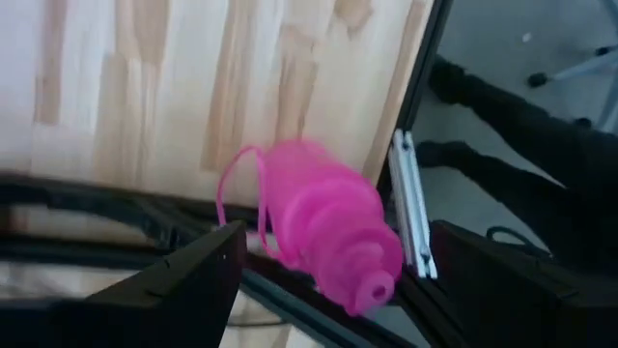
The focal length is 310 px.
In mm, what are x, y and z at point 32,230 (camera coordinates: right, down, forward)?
(-247, 47, 274)

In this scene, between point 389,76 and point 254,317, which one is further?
point 254,317

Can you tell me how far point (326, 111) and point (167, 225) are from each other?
0.581ft

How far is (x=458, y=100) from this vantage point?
1.182m

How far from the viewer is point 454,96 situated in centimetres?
118.7

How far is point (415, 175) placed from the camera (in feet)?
1.041

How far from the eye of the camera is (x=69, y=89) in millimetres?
250

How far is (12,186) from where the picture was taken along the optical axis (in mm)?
242

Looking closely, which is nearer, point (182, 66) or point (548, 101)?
point (182, 66)

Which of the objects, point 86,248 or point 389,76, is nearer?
point 86,248

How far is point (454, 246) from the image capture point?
91 mm

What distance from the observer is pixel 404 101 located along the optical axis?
1.079 feet

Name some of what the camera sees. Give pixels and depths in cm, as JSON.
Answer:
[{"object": "pink bottle", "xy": [328, 227], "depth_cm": 16.9}]

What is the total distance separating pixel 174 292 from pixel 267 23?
0.265 m

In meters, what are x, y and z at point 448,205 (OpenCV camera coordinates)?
(0.594, 0.124, 1.354)

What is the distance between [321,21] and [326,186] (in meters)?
0.177

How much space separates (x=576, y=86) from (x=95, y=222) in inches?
72.34

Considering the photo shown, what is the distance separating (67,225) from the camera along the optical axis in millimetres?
280
